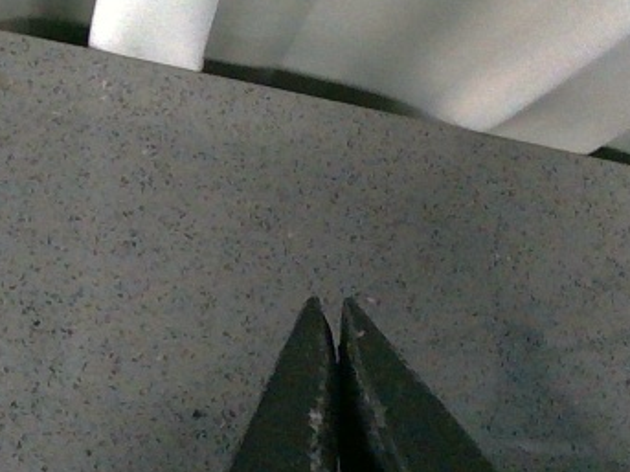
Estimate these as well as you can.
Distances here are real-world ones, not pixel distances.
What's the as-the-crow-flies distance from point (67, 234) to point (37, 197)? 0.8 inches
What's the as-the-crow-flies distance from point (596, 447) to point (441, 46)? 8.2 inches
What's the as-the-crow-flies distance from point (366, 340) to point (346, 68)? 13.1 inches
How far does point (219, 357) lie from the point of view of this shot? 12.3 inches
Is the camera closer to point (366, 340) than to point (441, 46)? yes
